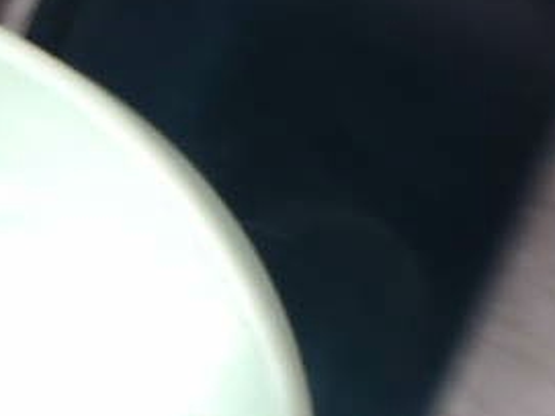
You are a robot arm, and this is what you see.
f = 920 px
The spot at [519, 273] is 0.0 cm above the table.
